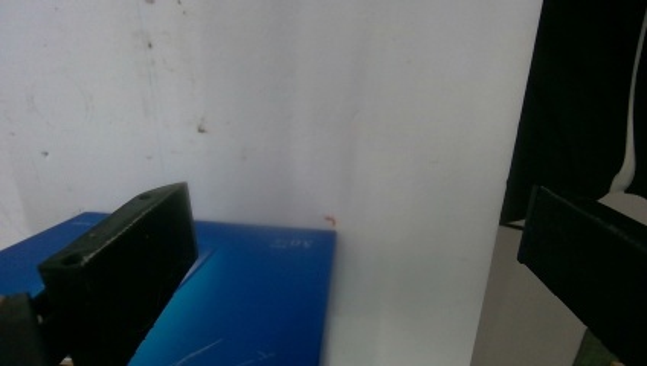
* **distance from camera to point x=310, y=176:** 11.2 inches
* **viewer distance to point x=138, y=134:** 11.4 inches
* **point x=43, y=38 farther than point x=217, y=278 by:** 1.6 inches
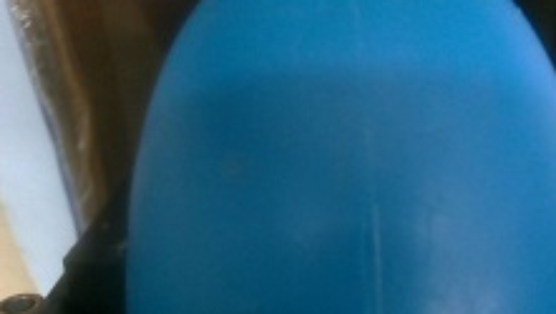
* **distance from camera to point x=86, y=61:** 3.9 inches
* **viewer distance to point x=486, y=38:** 2.8 inches
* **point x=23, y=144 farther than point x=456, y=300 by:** 8.2 inches
